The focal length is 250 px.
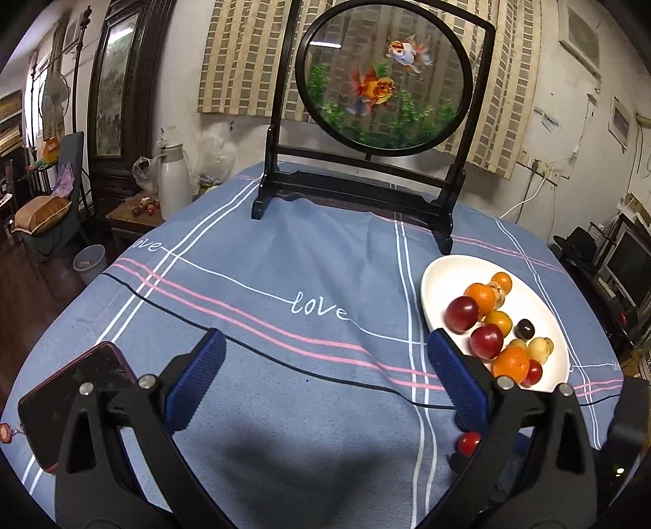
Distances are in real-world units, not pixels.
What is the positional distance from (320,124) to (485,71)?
1.050 ft

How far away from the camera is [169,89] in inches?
36.11

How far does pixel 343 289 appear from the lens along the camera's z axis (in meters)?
0.29

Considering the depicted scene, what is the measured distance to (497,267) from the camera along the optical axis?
33.8cm

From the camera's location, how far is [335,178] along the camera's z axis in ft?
1.43

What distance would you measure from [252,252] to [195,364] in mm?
250

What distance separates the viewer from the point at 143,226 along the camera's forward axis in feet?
2.58

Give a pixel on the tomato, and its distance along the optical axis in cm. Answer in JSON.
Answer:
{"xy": [469, 442], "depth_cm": 13.7}

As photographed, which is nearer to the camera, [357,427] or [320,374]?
[357,427]

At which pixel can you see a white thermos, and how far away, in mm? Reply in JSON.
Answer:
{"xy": [173, 179], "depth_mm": 738}

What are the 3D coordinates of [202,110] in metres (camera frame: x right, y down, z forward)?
(-0.575, -0.690, 0.917)

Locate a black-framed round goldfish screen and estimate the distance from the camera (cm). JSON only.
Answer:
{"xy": [383, 73], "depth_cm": 31.7}

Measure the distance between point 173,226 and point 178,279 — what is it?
108mm

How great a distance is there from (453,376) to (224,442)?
0.16m

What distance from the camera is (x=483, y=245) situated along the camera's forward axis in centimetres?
43.8

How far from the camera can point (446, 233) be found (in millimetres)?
414

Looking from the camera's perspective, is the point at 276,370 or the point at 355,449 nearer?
the point at 355,449

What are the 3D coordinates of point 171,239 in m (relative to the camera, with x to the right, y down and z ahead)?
(-0.206, -0.025, 0.289)

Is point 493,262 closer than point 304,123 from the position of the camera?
Yes

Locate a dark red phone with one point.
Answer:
[69, 399]

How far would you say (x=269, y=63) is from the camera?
79.9 cm
